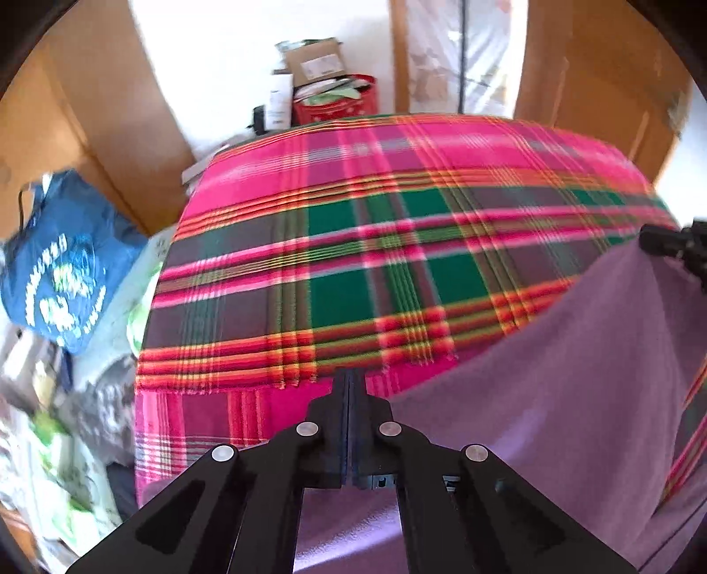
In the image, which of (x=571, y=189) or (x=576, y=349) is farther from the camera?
(x=571, y=189)

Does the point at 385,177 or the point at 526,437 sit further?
the point at 385,177

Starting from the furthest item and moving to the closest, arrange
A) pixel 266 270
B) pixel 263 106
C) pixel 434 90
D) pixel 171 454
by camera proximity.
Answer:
pixel 434 90
pixel 263 106
pixel 266 270
pixel 171 454

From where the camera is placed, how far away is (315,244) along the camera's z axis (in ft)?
0.632

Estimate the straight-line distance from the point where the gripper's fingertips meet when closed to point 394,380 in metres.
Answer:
0.025

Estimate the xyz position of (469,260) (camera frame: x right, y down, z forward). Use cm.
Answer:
(8.0, -2.9, 17.3)

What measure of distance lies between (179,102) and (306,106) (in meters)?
0.596

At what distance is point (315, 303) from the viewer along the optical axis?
0.168m

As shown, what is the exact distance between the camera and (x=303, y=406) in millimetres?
138

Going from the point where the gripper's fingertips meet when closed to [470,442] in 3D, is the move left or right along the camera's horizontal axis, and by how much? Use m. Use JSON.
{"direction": "right", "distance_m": 0.060}

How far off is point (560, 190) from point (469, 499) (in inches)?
11.78

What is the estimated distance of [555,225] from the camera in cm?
18.4

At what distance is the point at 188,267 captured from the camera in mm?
197

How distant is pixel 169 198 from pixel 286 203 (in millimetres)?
916

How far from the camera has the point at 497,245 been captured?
7.00 inches

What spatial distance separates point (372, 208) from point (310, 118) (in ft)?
2.545

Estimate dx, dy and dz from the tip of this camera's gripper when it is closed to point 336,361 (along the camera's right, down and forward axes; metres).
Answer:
(-0.009, -0.003, 0.018)

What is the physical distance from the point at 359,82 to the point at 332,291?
3.071ft

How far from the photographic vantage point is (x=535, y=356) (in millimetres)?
133

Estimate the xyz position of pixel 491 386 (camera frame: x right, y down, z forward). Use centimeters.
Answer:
(7.4, 4.5, 12.9)

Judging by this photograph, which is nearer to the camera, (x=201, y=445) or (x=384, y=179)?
(x=201, y=445)

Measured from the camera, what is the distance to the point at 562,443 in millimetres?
105

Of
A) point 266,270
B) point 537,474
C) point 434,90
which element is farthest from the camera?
point 434,90

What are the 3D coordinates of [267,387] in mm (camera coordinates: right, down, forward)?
(-48, 47, 144)

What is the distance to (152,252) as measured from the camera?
0.398m

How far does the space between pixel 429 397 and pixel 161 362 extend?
17.8 centimetres

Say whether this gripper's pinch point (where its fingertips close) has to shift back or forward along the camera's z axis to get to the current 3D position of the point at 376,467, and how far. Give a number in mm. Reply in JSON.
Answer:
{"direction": "back", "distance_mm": 61}
